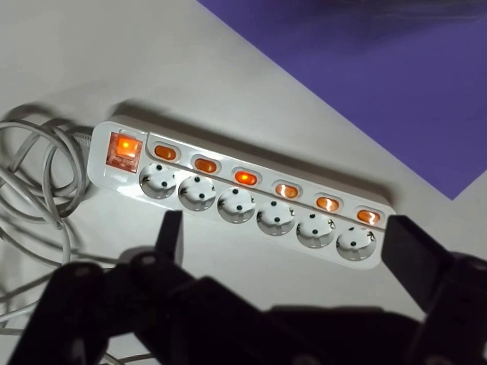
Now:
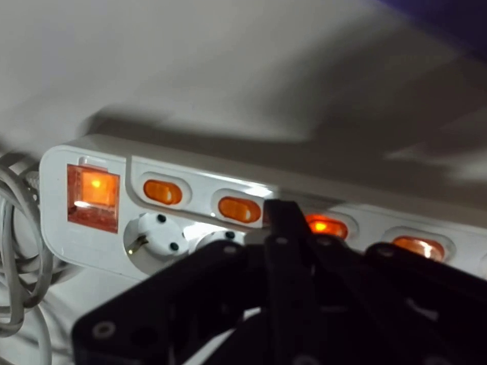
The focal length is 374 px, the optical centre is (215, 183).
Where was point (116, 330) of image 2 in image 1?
on the gripper
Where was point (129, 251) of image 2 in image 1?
[140, 184]
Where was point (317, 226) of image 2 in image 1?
[242, 176]
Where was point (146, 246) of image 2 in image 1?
[147, 182]
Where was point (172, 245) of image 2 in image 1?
[163, 183]
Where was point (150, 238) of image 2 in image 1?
[150, 178]
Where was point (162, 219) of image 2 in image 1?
[159, 168]
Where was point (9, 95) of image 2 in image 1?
[64, 82]
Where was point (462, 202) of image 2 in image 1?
[313, 172]
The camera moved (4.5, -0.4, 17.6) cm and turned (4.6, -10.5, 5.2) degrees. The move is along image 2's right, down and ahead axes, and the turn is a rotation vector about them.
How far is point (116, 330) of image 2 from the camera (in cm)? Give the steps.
Same point in image 1: it moves with the camera, so can't triangulate
Estimated depth: about 8.5 cm
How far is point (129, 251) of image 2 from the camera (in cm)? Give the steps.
Same point in image 1: (140, 184)
Lens distortion: small
With the camera's turn undone = (140, 184) rotated by (-4.6, 10.5, -5.2) degrees = (211, 217)
Shift in x = 211 - 129 = 82 px
Pixels from centre = 211 - 215 = -4 px
Depth = (focal length * move right - pixels from centre * move ahead) / shift = (374 * 4.5 - (-4) * 17.6) / 82 = (1683 - (-70.4)) / 82 = 1753.4 / 82 = 21.4 cm
